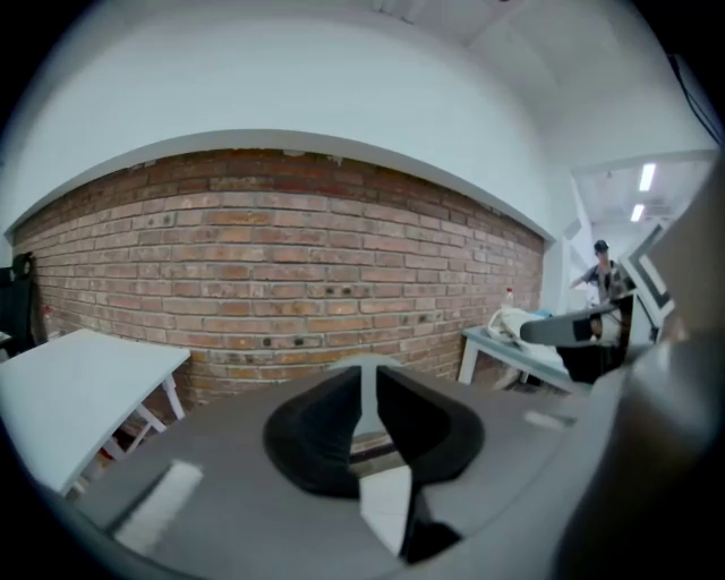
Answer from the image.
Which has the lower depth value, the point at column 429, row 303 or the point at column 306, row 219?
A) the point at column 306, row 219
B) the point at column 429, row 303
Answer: A
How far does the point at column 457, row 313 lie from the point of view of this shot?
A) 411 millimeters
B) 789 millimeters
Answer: B
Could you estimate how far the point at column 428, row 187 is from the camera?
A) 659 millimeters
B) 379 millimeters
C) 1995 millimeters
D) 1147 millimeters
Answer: A
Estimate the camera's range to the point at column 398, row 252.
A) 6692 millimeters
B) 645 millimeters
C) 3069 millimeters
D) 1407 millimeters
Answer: B
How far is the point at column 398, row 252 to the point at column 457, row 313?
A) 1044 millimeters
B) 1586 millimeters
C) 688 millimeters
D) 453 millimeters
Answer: D
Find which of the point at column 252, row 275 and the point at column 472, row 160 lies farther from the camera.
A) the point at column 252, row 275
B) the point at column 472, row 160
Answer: B
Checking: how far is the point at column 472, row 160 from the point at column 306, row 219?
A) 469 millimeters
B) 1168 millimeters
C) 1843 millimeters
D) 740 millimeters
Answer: D
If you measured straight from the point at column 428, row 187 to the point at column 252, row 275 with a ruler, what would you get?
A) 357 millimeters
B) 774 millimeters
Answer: B
